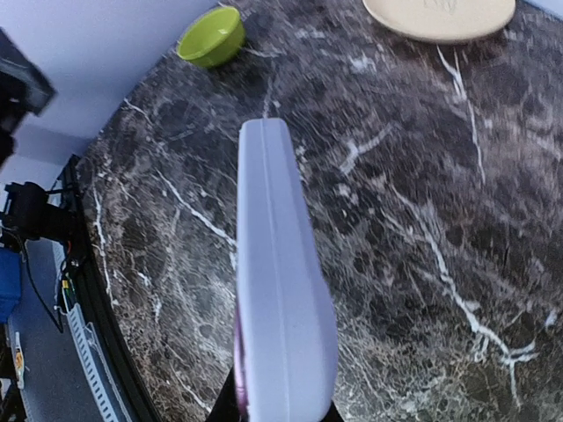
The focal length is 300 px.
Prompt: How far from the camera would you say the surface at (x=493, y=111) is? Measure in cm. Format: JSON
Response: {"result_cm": 22.8}

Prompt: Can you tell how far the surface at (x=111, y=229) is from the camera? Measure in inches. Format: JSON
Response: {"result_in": 16.8}

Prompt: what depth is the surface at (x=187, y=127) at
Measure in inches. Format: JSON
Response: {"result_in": 16.2}

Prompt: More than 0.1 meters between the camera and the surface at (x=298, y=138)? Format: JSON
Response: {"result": true}

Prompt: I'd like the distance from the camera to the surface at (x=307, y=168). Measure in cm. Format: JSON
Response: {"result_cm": 30.3}

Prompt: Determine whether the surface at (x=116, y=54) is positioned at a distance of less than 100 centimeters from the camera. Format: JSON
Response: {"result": true}

